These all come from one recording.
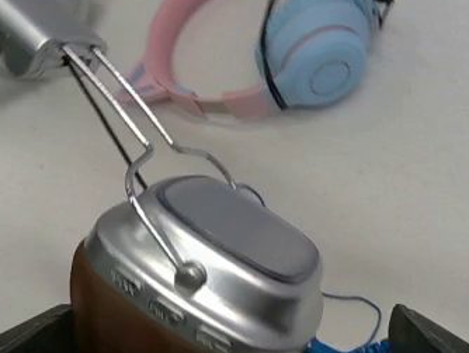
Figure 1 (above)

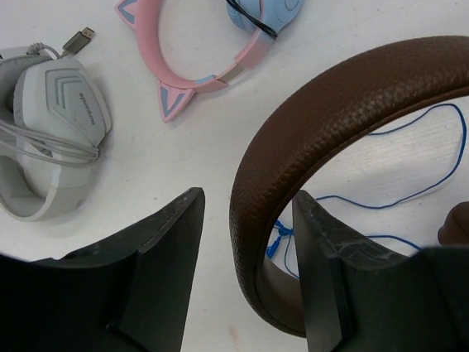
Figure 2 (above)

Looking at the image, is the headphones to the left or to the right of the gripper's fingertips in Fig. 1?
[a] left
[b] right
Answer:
b
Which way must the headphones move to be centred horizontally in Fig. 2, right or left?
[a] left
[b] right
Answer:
b
